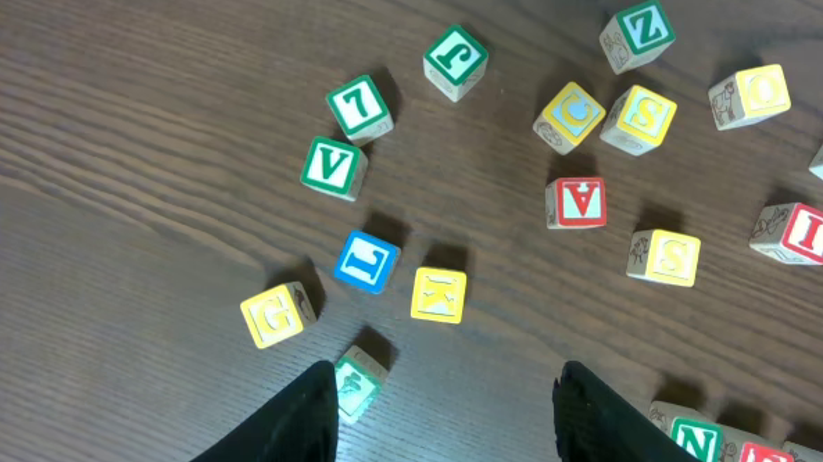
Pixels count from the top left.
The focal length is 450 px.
Q1. Suppose you drive the end effector forward by 4 inches. Would you still come up short of the yellow block at (442, 283)?
A. Yes B. No
A1. A. Yes

Q2. Is the blue block at (367, 261) positioned to the left or right of the gripper in this frame?
A. left B. right
A2. A. left

Q3. Is the closest approach of the TCP's axis to the yellow block at (442, 283) within 1 inch?
A. Yes B. No
A3. B. No

Q4. Distance of the blue block at (367, 261) from the lens?
A. 19.5 inches B. 10.5 inches
A4. B. 10.5 inches

